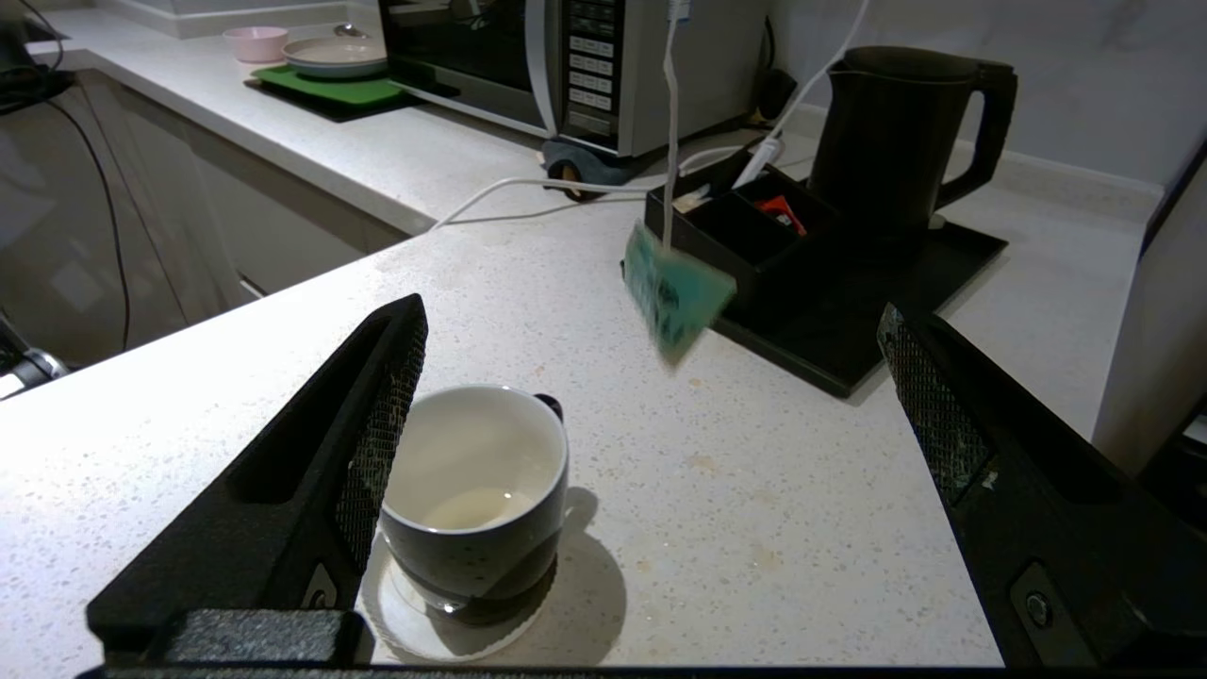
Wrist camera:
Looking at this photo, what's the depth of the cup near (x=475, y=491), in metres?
0.293 m
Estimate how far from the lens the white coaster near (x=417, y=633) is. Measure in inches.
11.7 in
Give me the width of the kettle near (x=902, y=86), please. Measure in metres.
0.179 m
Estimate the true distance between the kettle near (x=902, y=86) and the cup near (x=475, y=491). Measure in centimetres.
49.4 cm
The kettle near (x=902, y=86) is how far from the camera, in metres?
0.520 m
